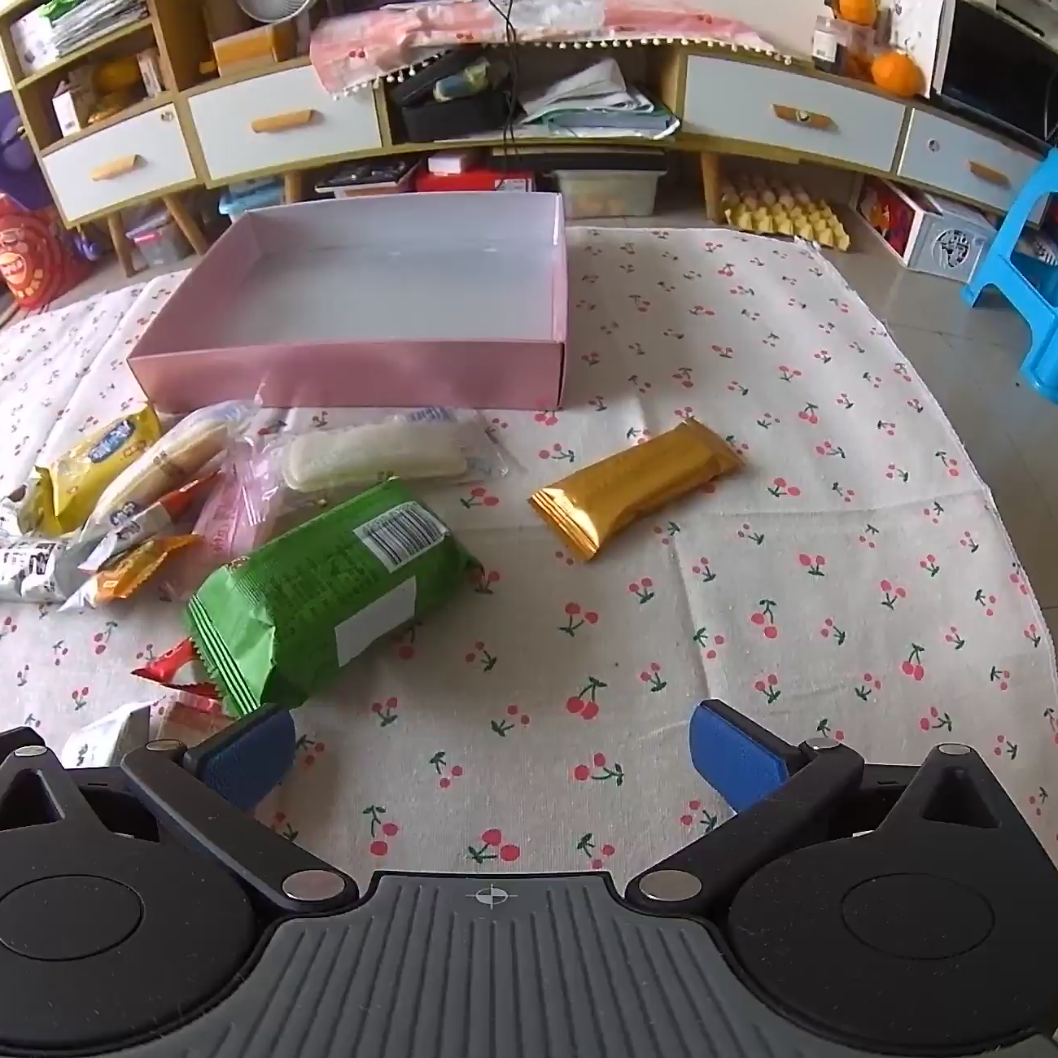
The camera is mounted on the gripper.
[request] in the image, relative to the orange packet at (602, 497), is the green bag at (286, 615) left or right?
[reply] left
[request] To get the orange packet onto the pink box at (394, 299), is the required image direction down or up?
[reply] up
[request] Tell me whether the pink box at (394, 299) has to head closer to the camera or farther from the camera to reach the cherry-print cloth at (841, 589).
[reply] closer
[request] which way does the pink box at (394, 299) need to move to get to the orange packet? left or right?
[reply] right
